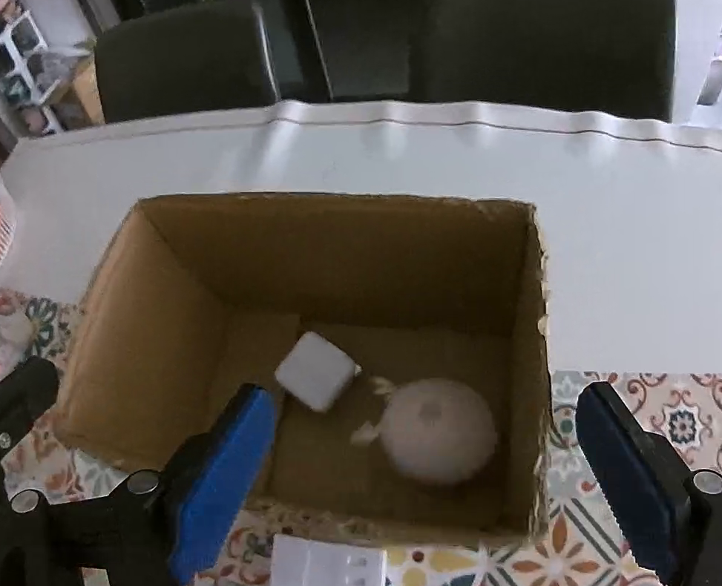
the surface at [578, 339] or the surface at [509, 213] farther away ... surface at [578, 339]
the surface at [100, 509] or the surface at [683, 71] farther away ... surface at [683, 71]
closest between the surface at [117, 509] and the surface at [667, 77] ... surface at [117, 509]
